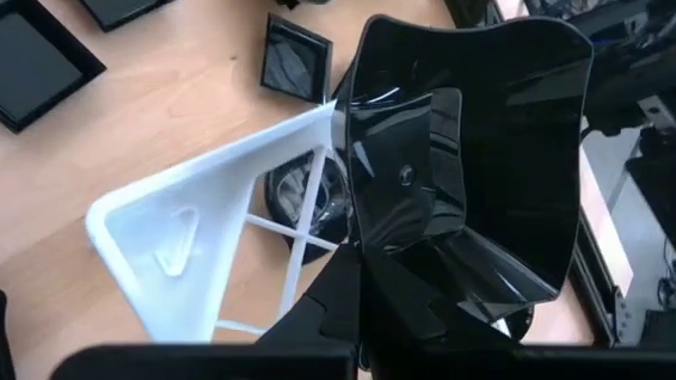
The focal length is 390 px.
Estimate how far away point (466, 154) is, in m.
0.14
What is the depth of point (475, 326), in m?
0.06
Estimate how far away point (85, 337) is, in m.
0.22
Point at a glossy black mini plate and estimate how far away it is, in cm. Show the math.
Location: (297, 50)
Endpoints: (293, 94), (301, 26)
Size in the image = √((301 − 293)² + (94 − 26)²) = 68 px
Physical size ≈ 5.7 cm
Distance from the camera = focal length × physical size ÷ size in the image = 390 × 5.7 ÷ 68 = 32.7 cm
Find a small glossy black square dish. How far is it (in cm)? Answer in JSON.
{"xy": [8, 53], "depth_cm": 20.9}
